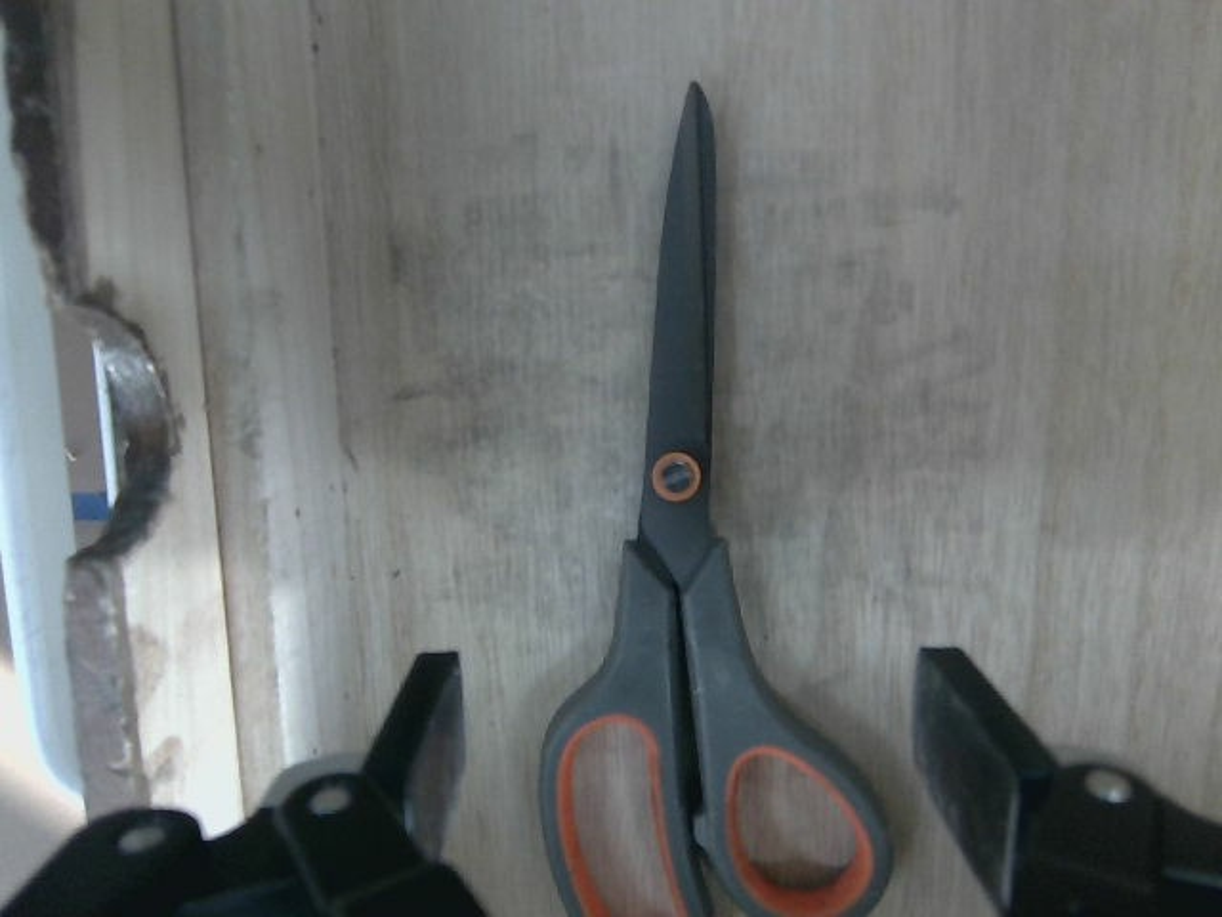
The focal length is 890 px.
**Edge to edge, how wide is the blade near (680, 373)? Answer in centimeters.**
1.2 cm

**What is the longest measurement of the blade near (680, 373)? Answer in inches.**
3.8 in

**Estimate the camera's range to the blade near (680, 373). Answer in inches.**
7.4 in

